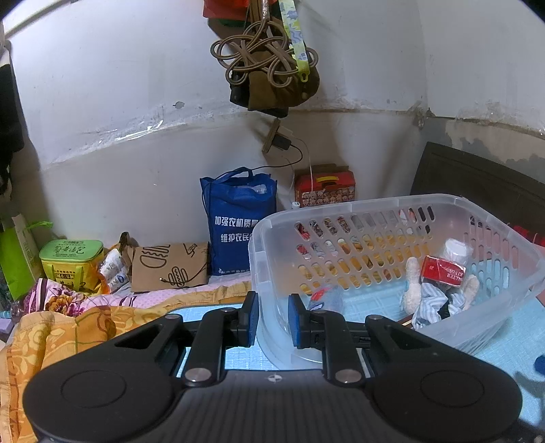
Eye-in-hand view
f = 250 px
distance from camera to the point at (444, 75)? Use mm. The point at (444, 75) is at a depth of 828 mm.
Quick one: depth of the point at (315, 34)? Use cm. In camera coordinates, the point at (315, 34) has a depth of 75.4 cm.
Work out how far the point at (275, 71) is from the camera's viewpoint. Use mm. The range from the camera to the point at (275, 71) is 593 mm.
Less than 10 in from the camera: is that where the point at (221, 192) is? no
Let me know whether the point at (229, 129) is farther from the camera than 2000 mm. no
